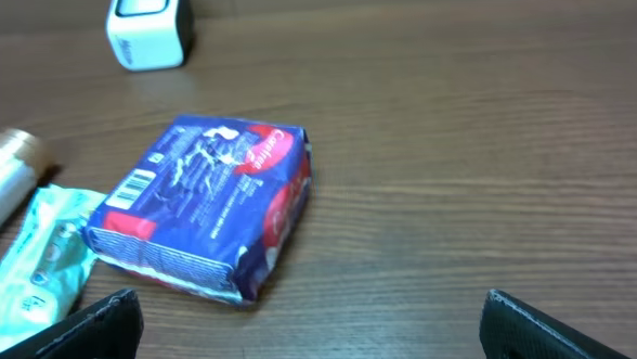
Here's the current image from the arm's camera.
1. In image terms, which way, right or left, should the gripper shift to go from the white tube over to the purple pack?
Right
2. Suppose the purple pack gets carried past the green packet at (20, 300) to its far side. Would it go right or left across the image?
Left
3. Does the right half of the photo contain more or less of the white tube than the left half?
Less
